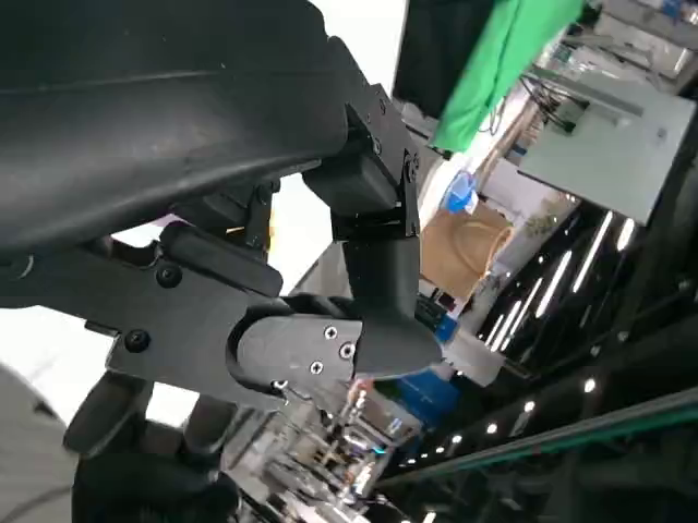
[request] Please report the distance between the lens and the spot at pixel (615, 185). [metres]
[reply] 1.11
[request] Compare the spot at pixel (648, 63) with the spot at pixel (613, 145): which one is closer to the camera?
[reply] spot at pixel (613, 145)
[request] What is the depth value of the spot at pixel (594, 478), in metres?
[reply] 2.97
[request] How far off is the spot at pixel (453, 428) from whoever took this picture, in metres?
[reply] 5.57
[request] Depth-wise, the spot at pixel (509, 175) or the spot at pixel (74, 374): which comes first?
[reply] spot at pixel (74, 374)
[request] How far from the spot at pixel (509, 175) is the spot at pixel (74, 374), in metres?
[reply] 5.98
